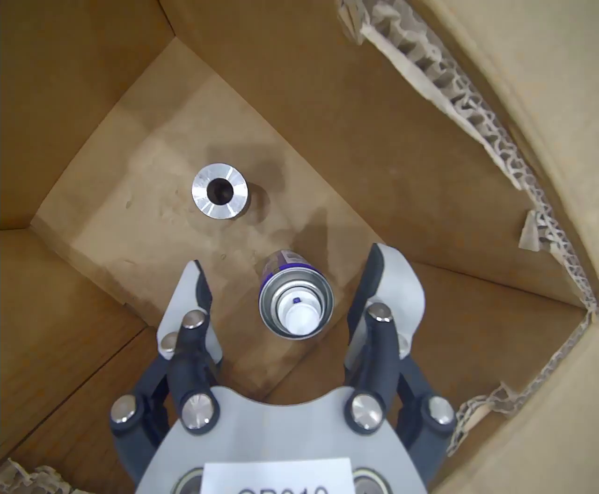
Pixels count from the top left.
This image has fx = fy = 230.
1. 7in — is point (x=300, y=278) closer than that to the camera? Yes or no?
Yes.
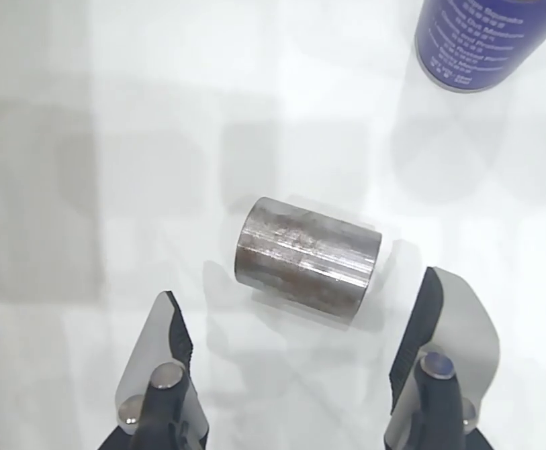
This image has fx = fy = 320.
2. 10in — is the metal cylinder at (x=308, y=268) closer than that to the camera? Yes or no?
Yes.
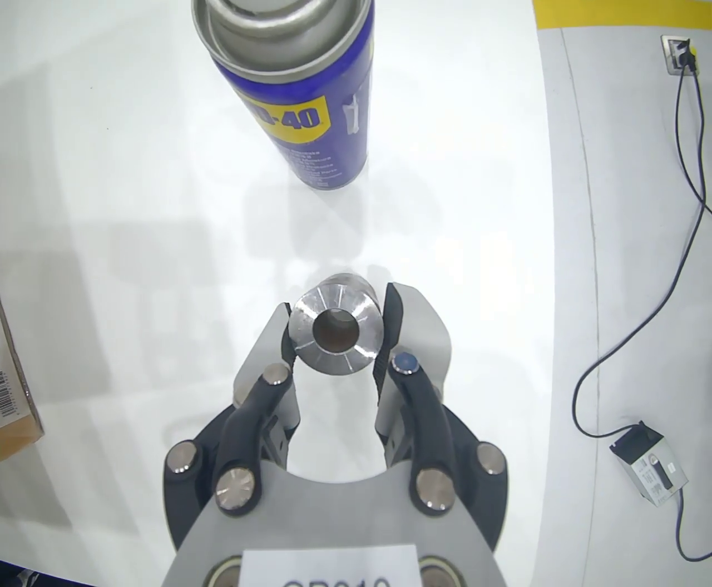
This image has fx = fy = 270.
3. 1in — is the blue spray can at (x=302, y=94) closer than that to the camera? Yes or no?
No.
